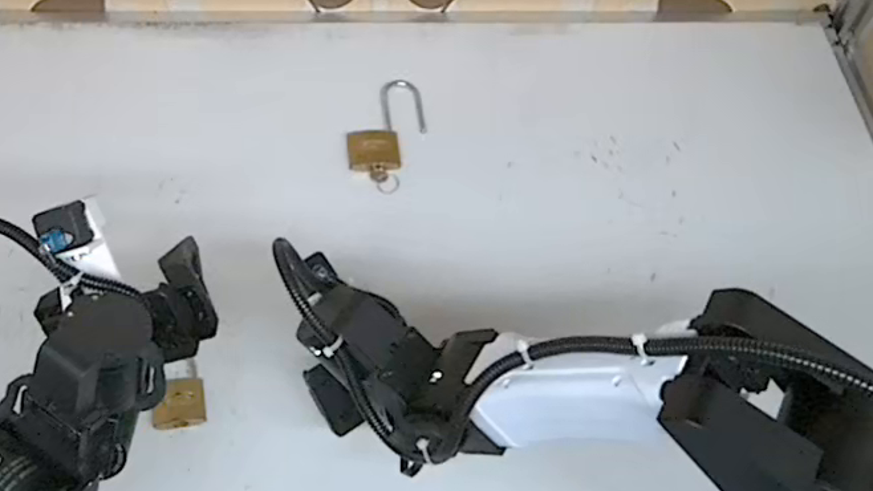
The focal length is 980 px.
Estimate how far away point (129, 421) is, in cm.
63.9
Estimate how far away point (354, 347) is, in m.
0.710
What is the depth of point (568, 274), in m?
0.990
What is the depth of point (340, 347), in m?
0.707
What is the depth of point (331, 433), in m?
0.838
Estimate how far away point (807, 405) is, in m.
0.525
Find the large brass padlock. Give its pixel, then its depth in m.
(368, 146), 1.084 m
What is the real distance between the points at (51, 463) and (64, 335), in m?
0.092
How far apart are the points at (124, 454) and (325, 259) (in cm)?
27.0
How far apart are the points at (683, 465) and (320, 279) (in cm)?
36.2
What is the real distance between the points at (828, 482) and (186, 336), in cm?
41.9
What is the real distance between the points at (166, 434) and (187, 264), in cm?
25.3
